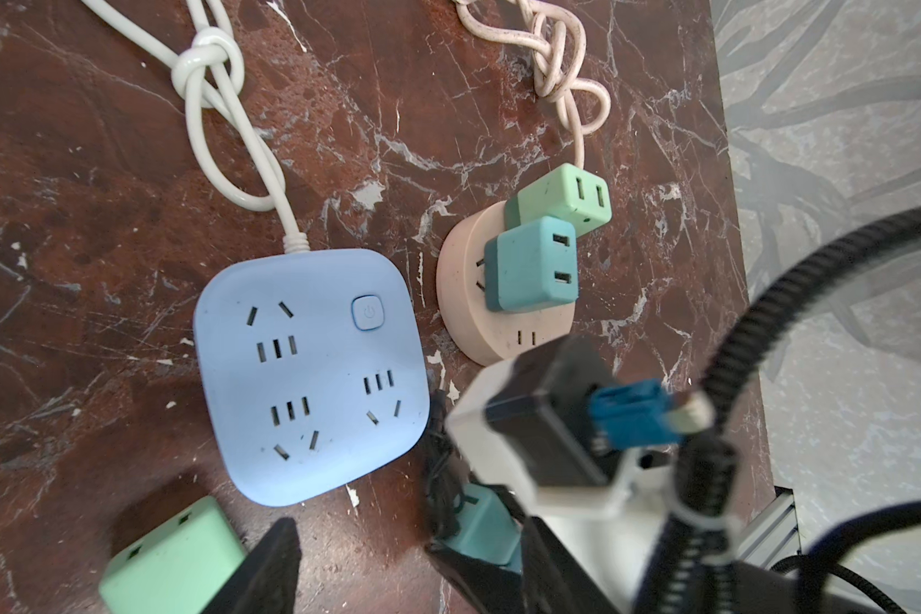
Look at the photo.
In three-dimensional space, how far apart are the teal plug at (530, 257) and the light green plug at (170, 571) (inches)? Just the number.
7.7
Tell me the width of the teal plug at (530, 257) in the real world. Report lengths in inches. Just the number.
1.9
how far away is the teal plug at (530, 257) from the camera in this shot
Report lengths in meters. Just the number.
0.188
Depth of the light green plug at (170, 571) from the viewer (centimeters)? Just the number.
13.4
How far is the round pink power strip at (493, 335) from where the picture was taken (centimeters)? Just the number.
22.0
